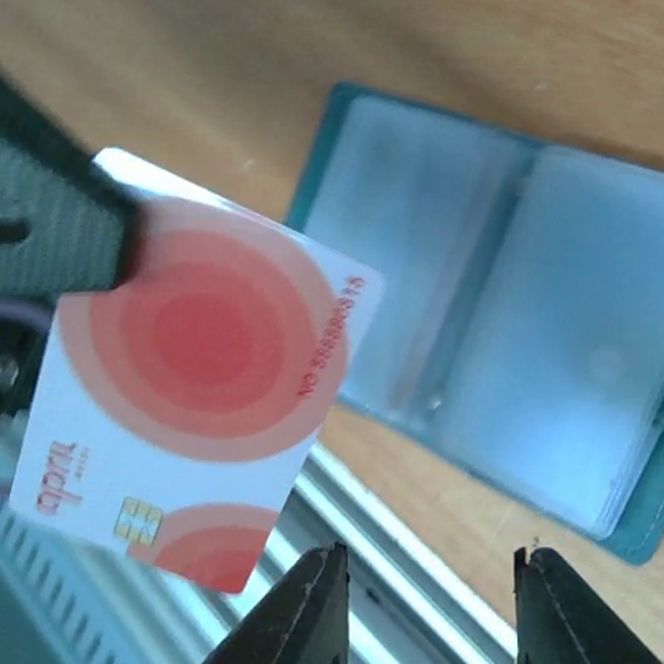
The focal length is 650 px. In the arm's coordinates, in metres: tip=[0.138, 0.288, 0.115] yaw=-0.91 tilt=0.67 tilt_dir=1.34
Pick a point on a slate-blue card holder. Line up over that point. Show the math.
Slate-blue card holder: pixel (547, 348)
Going straight down, the gripper lands at: (580, 492)
Offset right in the picture ≈ -0.009 m
Offset up in the picture ≈ 0.040 m
Picture right, in the arm's axes = (cos(yaw), sin(yaw)) = (cos(-0.91), sin(-0.91)) = (0.614, -0.790)
Picture up, in the arm's axes = (-sin(yaw), cos(yaw)) = (0.790, 0.614)
Move = offset right * picture right + offset up * picture up = -0.009 * (0.614, -0.790) + 0.040 * (0.790, 0.614) = (0.026, 0.032) m
Target = tip + move = (0.138, 0.288) + (0.026, 0.032) = (0.164, 0.320) m
Length of the move = sqrt(0.026^2 + 0.032^2) = 0.041 m
Lined up before the move (within 0.02 m)? 0.041 >= 0.02, so no
